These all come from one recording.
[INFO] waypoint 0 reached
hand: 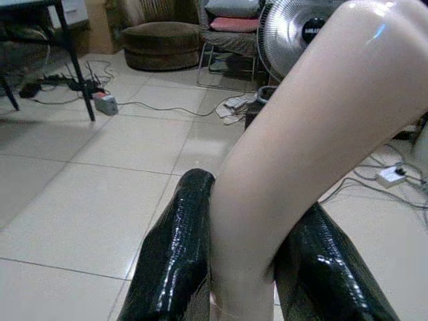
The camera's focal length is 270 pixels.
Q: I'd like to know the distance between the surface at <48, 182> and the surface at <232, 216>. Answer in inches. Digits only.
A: 51.1
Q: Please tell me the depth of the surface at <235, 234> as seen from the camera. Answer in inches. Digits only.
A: 2.6
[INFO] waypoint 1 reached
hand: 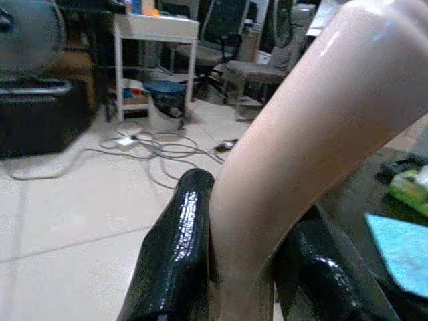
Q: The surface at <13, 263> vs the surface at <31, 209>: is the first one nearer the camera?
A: yes
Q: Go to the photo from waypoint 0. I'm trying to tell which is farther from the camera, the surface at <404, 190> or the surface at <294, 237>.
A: surface at <404, 190>
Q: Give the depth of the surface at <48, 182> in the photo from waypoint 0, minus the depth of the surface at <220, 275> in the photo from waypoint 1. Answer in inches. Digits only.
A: 42.5
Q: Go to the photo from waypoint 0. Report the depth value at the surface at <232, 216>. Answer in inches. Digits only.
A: 2.6
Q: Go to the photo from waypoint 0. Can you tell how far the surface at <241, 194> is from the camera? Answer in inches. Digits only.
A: 2.5
